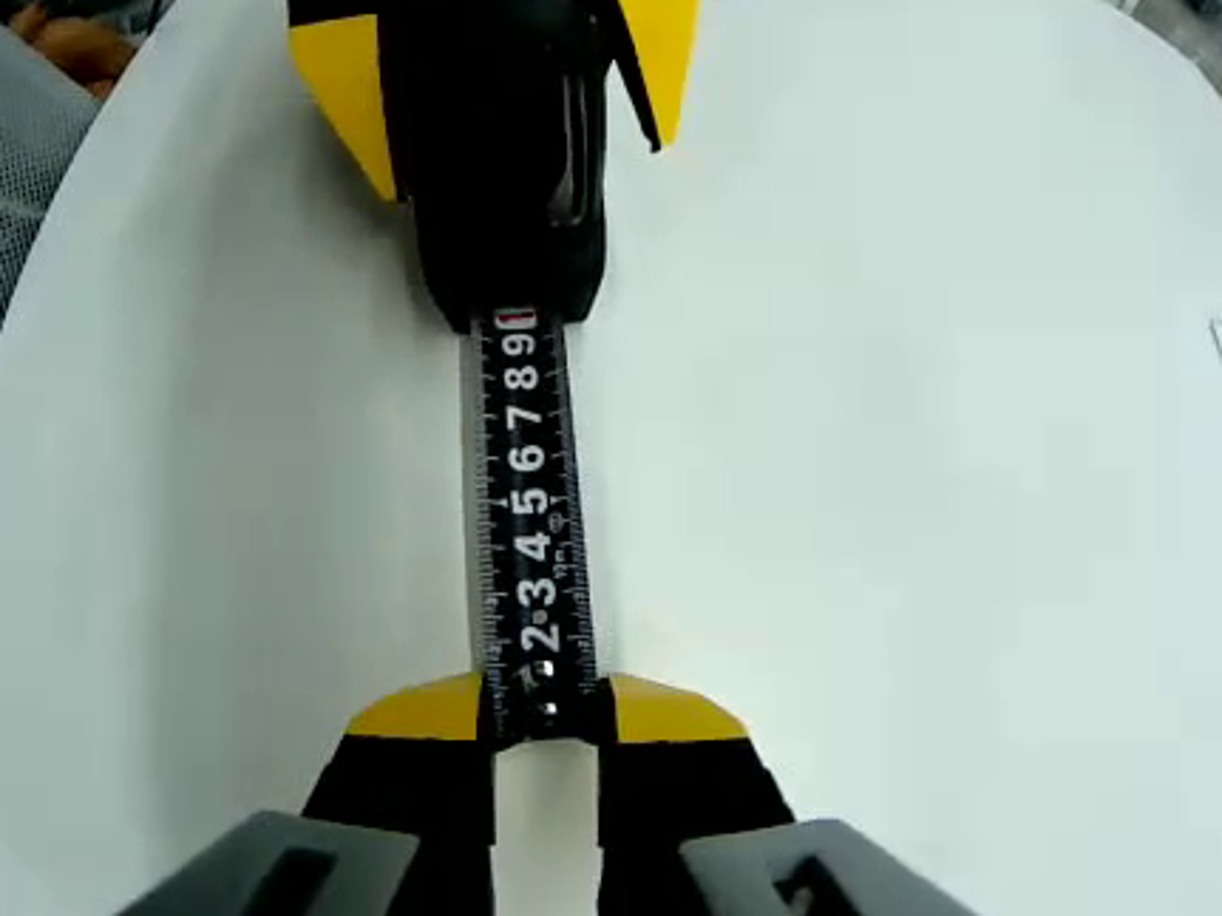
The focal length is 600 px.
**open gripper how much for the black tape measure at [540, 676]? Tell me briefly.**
Something like 0.9 inches.

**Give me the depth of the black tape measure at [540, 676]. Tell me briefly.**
Around 4.5 inches.

